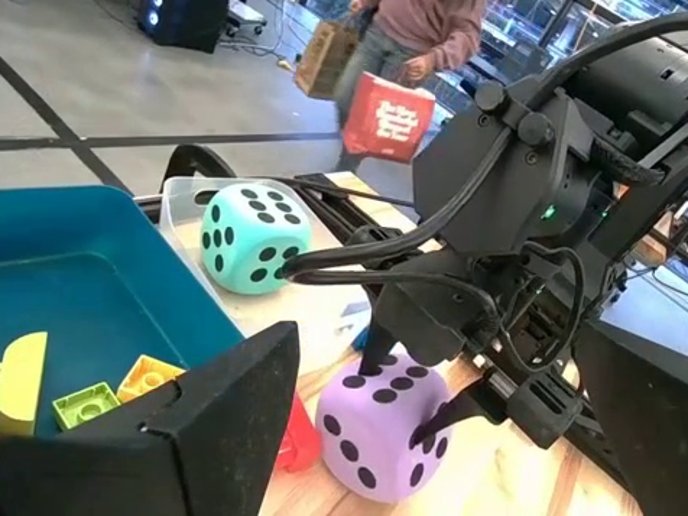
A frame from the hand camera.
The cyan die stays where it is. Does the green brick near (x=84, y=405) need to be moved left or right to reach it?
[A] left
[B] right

B

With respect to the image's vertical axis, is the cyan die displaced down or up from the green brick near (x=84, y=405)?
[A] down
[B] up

B

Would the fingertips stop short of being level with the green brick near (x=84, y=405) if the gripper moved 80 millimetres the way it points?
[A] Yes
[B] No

A

